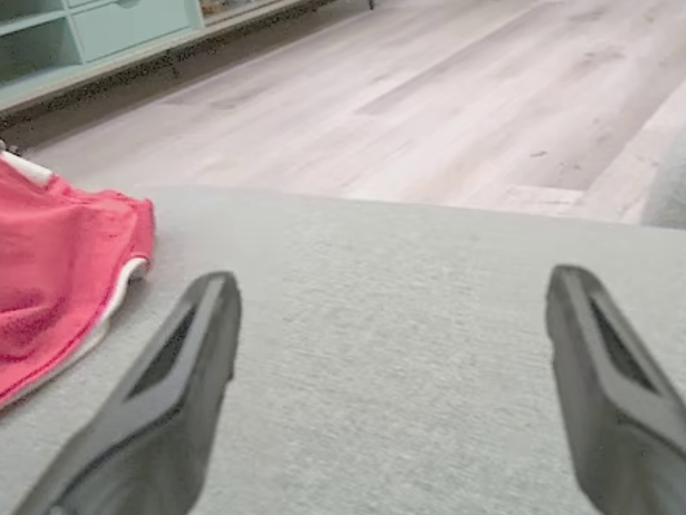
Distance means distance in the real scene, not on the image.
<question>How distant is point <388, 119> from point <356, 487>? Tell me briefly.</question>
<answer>Somewhere around 1.59 m.</answer>
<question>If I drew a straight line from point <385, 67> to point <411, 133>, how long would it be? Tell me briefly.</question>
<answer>They're about 0.64 m apart.</answer>
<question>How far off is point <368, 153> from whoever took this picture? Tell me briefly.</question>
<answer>Point <368, 153> sits about 1.62 m away.</answer>
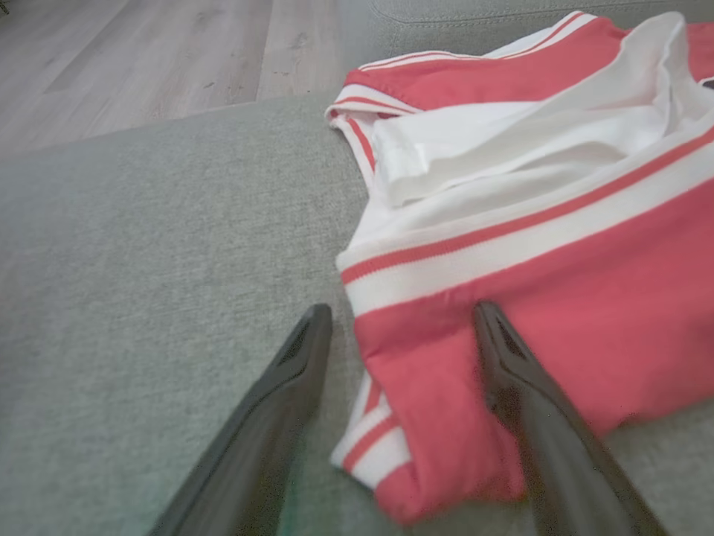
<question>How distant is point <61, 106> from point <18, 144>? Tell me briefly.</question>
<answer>Somewhere around 0.19 m.</answer>
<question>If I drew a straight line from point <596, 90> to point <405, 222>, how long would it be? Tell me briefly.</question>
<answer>They're about 0.08 m apart.</answer>
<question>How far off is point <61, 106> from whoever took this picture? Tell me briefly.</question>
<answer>Point <61, 106> sits about 1.16 m away.</answer>
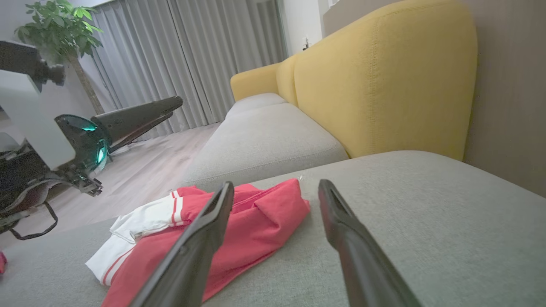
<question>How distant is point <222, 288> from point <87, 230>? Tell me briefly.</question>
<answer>Somewhere around 0.39 m.</answer>
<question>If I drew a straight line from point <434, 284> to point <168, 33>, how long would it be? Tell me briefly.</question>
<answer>They're about 4.00 m apart.</answer>
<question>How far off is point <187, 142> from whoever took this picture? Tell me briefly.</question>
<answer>Point <187, 142> sits about 2.72 m away.</answer>
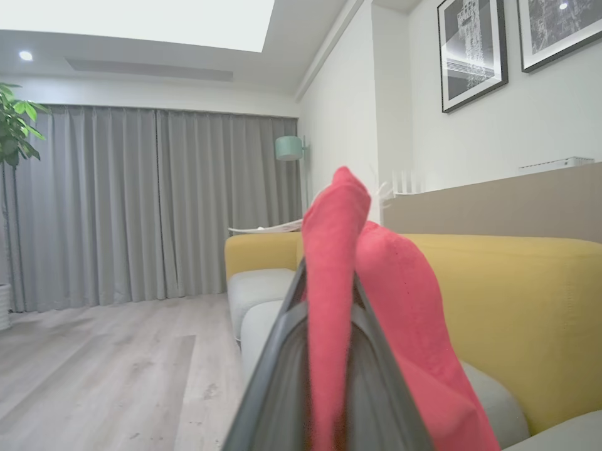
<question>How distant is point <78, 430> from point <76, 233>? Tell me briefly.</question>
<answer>Somewhere around 2.56 m.</answer>
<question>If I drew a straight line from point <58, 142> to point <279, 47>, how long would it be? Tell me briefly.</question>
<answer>They're about 2.37 m apart.</answer>
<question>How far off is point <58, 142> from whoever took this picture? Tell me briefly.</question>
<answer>Point <58, 142> sits about 3.16 m away.</answer>
